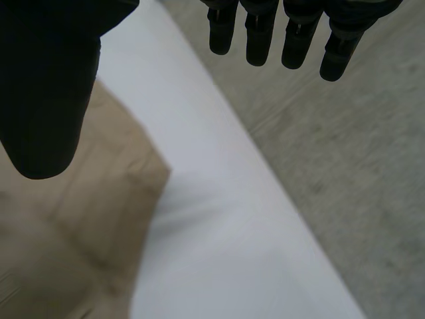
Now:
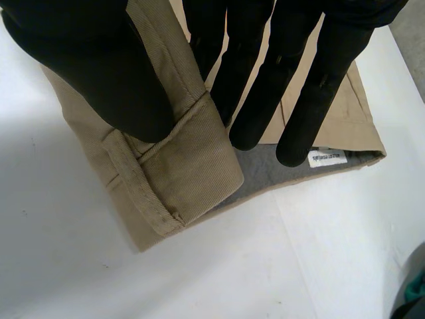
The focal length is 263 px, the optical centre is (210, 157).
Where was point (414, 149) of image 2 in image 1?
[290, 268]
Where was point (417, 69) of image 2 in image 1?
[284, 181]
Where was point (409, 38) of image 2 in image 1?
[272, 156]
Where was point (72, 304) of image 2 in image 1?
out of view
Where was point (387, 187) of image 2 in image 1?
out of view
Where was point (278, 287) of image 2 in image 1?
out of view
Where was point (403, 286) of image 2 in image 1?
out of view
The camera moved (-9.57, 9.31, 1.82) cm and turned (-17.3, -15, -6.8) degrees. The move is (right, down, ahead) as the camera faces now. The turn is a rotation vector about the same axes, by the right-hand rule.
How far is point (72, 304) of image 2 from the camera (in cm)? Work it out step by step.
Same point in image 1: out of view, so can't triangulate
Estimated depth ≈ 12.5 cm
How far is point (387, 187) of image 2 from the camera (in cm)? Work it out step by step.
Same point in image 1: out of view, so can't triangulate
Estimated depth ≈ 34.0 cm
